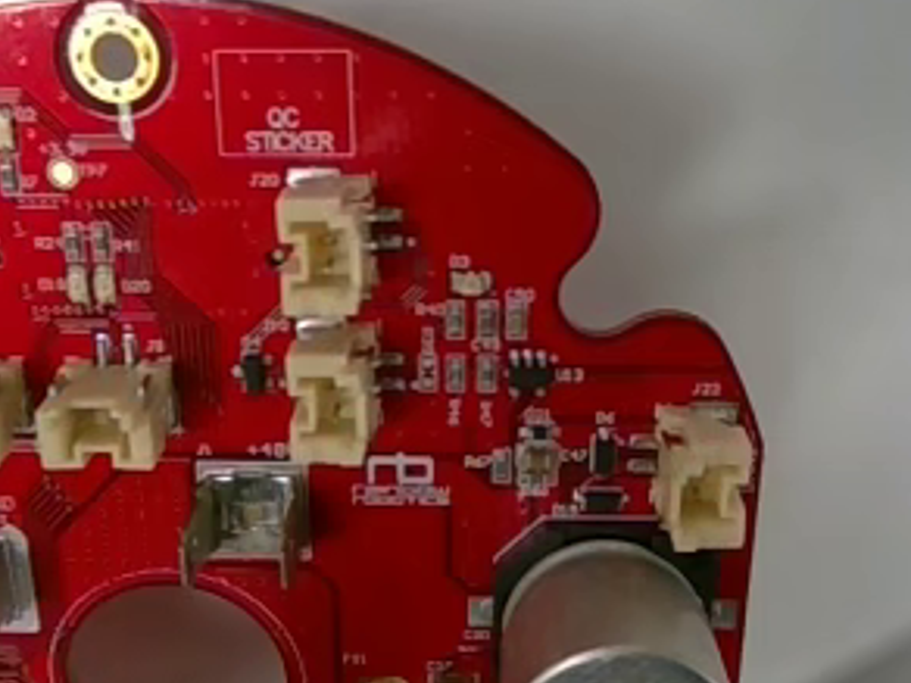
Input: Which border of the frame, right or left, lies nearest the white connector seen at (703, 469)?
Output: Right.
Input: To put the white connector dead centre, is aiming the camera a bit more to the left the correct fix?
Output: No.
